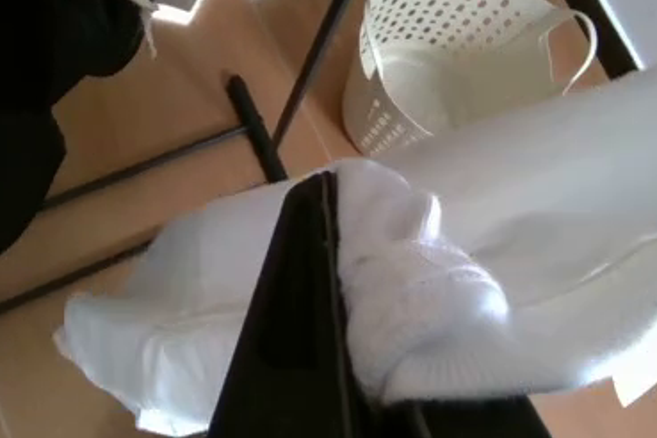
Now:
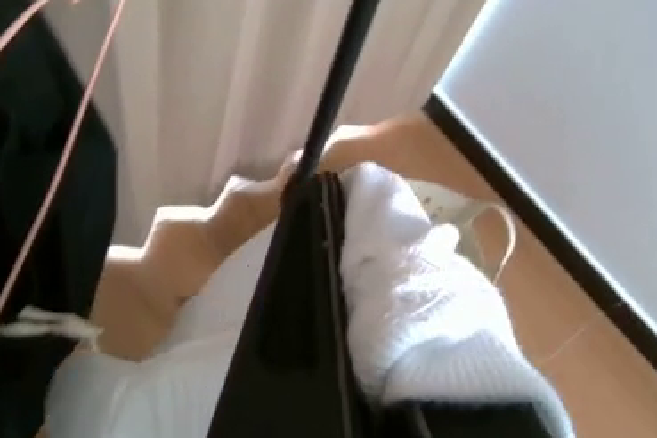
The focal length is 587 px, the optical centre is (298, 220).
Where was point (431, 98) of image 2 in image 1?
out of view
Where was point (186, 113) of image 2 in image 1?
out of view
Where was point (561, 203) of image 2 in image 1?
[648, 38]
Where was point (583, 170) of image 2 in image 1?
out of view
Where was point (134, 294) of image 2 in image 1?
[178, 61]
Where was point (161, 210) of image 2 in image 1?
out of view
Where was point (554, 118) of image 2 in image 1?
out of view
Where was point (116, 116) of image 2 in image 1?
out of view
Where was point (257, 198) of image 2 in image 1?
out of view
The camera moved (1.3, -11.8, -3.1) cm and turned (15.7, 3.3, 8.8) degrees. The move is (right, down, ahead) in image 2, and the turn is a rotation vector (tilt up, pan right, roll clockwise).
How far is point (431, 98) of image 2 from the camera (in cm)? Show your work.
In image 1: out of view, so can't triangulate
Depth ~ 184.5 cm
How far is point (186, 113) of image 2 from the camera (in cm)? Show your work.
In image 1: out of view, so can't triangulate
Depth ~ 120.1 cm
